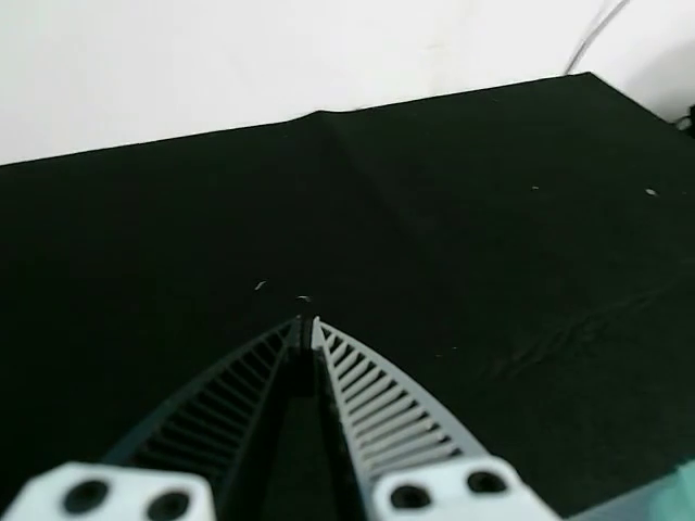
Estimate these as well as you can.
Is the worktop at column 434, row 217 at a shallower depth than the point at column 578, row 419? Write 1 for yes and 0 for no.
0

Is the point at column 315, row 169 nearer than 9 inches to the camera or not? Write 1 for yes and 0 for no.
0

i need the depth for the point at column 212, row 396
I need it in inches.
about 4.0 inches

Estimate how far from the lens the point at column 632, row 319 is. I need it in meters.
about 0.353 meters

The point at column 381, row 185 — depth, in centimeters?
about 40.3 centimeters

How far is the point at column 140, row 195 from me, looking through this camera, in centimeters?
about 37.4 centimeters

